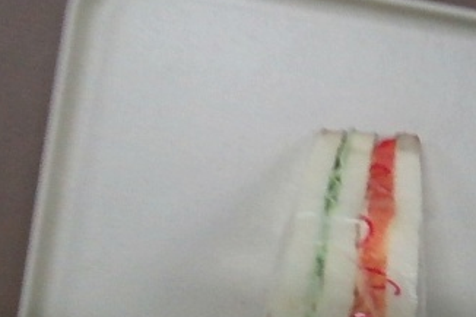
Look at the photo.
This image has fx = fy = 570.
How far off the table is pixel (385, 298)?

roughly 7.7 cm

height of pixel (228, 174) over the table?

roughly 0.0 cm

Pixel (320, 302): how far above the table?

roughly 8.3 cm

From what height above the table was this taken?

roughly 26.9 cm

